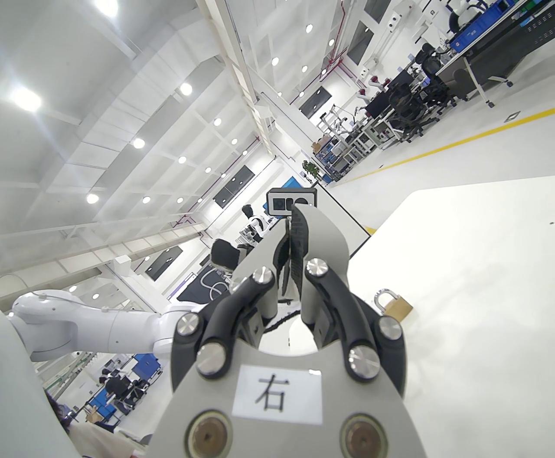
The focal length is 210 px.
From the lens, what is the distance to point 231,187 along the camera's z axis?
6.66 metres

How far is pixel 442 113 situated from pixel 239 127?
470.7 cm

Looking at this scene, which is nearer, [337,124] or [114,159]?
[114,159]

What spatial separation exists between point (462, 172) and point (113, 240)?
6773 mm

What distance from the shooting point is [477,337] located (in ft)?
0.78

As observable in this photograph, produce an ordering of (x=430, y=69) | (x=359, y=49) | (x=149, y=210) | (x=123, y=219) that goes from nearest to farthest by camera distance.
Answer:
(x=430, y=69)
(x=123, y=219)
(x=149, y=210)
(x=359, y=49)

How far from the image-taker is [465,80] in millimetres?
2750

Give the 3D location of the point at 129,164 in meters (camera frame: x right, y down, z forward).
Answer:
(-2.946, -1.067, 3.810)

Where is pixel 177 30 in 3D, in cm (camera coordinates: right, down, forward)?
(-141.0, -249.2, 252.8)

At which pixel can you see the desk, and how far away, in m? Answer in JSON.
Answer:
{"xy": [455, 260], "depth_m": 0.345}

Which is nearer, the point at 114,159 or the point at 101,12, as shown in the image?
the point at 101,12

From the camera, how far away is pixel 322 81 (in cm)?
639.7

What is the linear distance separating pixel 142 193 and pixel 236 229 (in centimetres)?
276.7

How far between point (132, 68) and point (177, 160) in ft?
7.46

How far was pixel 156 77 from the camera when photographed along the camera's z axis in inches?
110.81

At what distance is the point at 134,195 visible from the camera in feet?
14.82

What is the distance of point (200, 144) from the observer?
504.0 cm

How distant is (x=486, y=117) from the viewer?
2233mm
